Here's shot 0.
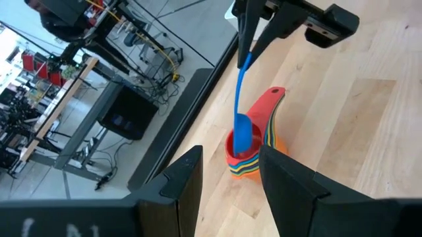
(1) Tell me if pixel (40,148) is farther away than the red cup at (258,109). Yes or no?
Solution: Yes
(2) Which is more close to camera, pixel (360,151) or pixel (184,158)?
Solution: Pixel (184,158)
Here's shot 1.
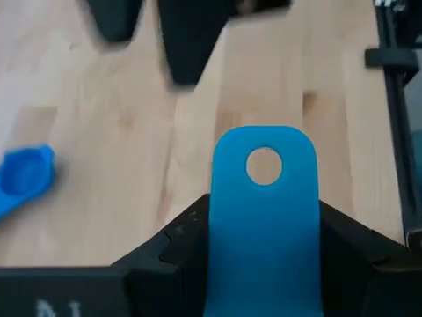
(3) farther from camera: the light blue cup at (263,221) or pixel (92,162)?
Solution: Pixel (92,162)
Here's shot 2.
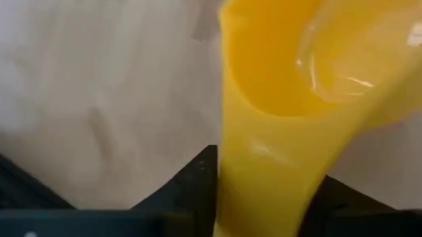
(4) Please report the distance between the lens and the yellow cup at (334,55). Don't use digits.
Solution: Ten centimetres
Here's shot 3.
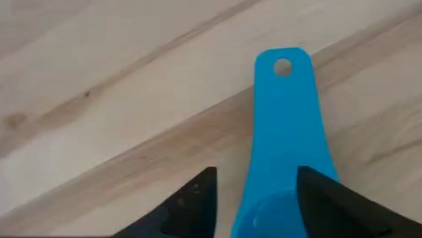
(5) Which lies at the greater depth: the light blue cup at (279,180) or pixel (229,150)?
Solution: Pixel (229,150)
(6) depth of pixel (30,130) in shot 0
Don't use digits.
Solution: Two hundred forty centimetres
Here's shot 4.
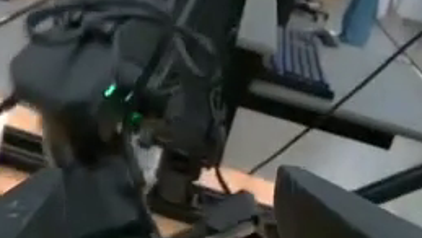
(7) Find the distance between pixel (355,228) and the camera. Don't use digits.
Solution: Eight centimetres
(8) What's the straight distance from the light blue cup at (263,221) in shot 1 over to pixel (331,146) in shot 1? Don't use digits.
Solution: Twenty-four centimetres
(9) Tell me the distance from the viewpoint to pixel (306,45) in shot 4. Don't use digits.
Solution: One hundred thirty-one centimetres
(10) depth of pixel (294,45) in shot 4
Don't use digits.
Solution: One hundred twenty-eight centimetres
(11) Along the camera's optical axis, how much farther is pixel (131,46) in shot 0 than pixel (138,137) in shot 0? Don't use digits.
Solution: Ninety-seven centimetres
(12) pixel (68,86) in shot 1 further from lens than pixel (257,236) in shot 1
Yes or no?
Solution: Yes
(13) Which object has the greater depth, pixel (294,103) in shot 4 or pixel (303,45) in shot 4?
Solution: Pixel (303,45) in shot 4
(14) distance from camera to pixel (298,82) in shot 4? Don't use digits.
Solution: One hundred seven centimetres
